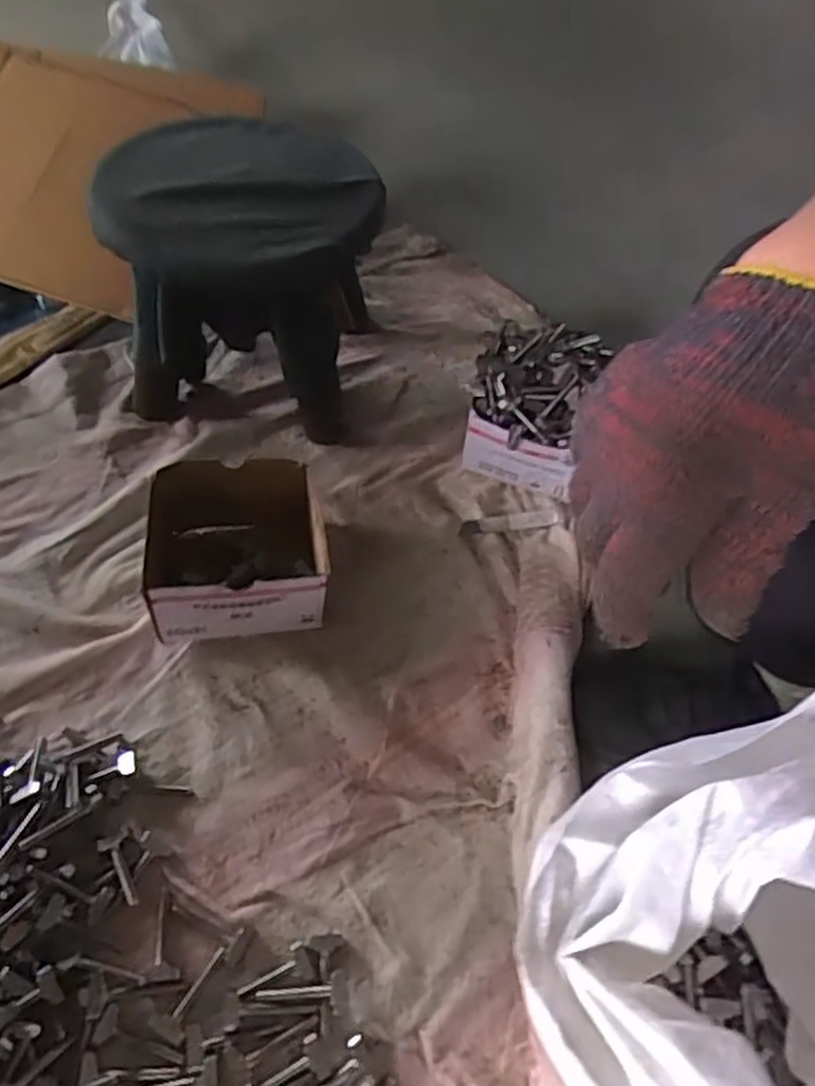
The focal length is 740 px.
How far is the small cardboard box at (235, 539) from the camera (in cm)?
65.8
